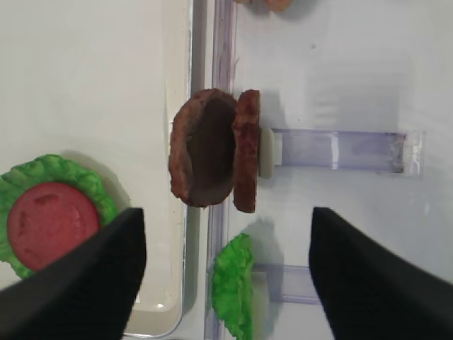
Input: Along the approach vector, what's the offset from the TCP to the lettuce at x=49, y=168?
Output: Close to 0.178 m.
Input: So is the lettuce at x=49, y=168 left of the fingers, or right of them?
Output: Easy: left.
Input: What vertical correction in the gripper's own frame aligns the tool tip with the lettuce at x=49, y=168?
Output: Shift 0.052 m down.
